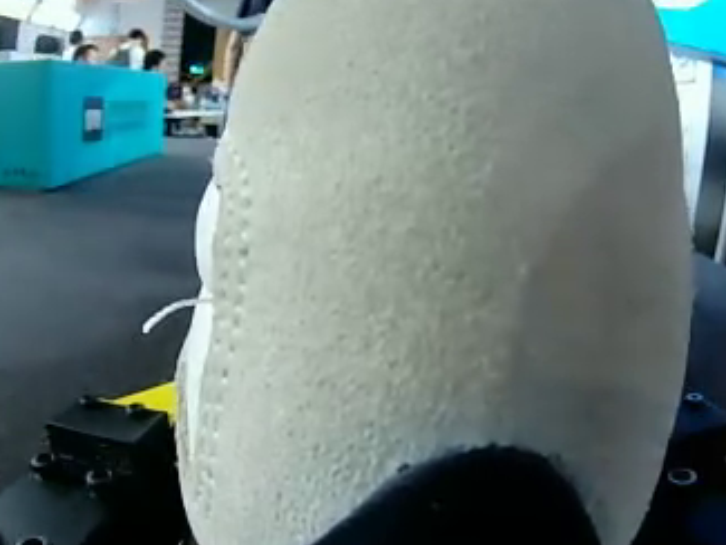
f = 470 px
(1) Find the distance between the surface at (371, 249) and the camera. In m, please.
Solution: It's 0.046 meters away.
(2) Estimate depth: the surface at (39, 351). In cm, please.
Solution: Estimated at 16.4 centimeters.
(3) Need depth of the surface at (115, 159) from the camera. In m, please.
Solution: Around 0.576 meters.
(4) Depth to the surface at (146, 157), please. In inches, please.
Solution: Roughly 27.0 inches from the viewpoint.
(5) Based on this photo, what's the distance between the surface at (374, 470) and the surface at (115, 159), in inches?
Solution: Straight line: 25.7 inches.
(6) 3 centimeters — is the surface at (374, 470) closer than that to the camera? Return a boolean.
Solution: False
